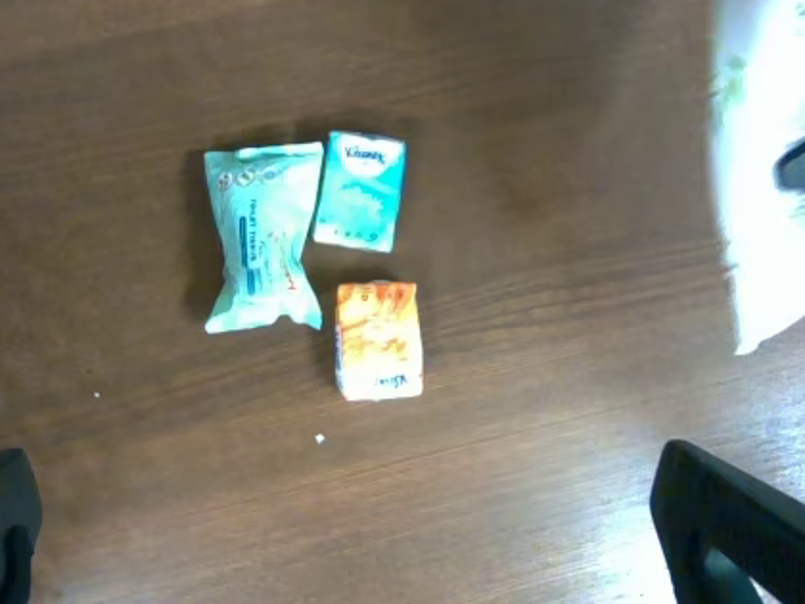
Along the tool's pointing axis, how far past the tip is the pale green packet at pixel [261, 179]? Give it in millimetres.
307 millimeters

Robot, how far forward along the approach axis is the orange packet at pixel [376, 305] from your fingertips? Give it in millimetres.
281 millimeters

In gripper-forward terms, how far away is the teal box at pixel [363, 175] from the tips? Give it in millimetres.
324 millimeters

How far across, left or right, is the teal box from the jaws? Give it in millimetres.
7 millimeters to the right

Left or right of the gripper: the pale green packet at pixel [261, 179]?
left

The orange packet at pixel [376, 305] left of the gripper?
no

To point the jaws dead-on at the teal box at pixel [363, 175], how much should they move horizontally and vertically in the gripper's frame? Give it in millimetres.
7 millimeters to the right, 59 millimeters down

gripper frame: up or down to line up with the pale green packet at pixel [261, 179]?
down

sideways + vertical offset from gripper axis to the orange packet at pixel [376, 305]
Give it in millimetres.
16 millimeters to the right, 134 millimeters down

